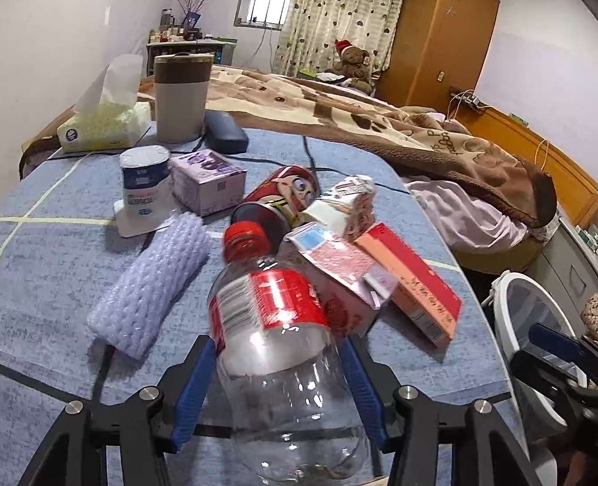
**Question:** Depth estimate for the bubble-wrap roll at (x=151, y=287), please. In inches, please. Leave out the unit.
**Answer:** 5.5

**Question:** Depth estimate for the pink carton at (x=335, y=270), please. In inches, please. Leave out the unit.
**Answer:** 5.9

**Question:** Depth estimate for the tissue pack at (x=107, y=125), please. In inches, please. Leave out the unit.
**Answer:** 11.1

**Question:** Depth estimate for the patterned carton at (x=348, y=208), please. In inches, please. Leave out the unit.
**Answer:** 7.8

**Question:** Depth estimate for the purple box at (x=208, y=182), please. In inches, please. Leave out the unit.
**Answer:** 8.4

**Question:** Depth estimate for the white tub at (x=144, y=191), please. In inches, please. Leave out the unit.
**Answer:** 7.3

